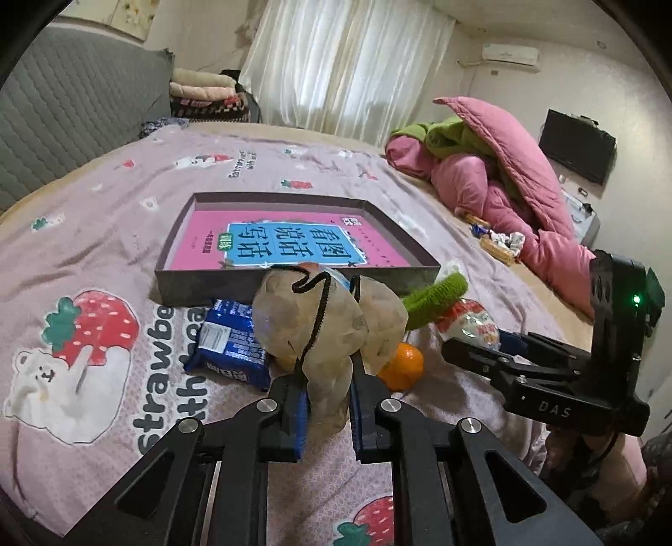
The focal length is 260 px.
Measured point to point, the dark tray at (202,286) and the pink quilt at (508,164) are 33.3 inches apart.
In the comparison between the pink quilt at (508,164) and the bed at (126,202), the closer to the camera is the bed.
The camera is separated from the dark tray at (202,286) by 8.0 inches.
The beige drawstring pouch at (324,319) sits 3.7 inches from the camera.
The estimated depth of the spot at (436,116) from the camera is 102.1 inches.
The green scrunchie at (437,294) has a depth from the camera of 7.6 inches.
